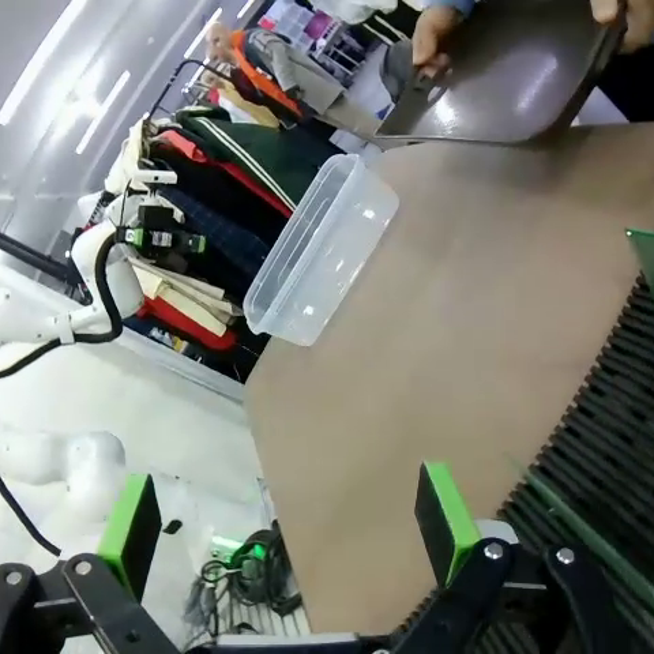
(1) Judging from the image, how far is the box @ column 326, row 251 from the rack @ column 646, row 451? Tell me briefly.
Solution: Roughly 56.4 centimeters.
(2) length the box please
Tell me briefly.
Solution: Probably 29.7 centimeters.
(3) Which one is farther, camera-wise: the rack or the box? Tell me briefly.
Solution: The box is further away.
